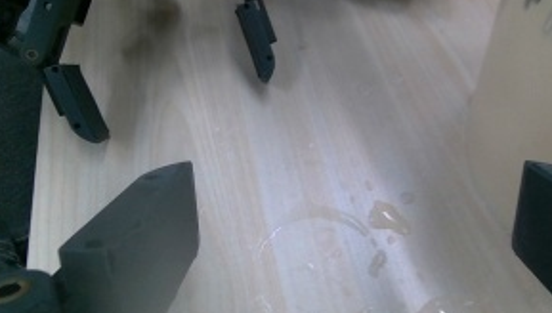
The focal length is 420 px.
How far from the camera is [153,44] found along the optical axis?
0.258 meters

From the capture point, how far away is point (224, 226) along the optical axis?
0.629 ft

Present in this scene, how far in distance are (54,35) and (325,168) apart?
138mm

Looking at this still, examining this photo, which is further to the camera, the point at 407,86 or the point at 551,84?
the point at 407,86

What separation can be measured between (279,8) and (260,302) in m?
0.175

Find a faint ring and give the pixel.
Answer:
(344, 254)

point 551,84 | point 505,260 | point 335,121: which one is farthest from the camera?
point 335,121

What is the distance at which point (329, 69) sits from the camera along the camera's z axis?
22.9 centimetres

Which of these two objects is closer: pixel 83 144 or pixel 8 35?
pixel 8 35

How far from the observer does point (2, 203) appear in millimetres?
331

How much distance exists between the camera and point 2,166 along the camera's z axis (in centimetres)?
33.1

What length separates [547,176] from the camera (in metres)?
0.073

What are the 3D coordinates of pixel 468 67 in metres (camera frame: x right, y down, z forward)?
(0.105, -0.049, 0.217)

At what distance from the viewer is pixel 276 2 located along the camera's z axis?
0.860 feet

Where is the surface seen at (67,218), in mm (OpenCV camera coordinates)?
(-97, 29, 205)

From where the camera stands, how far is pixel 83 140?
229 millimetres

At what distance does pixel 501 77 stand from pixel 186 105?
0.512 feet

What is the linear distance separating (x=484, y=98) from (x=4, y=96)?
13.57 inches
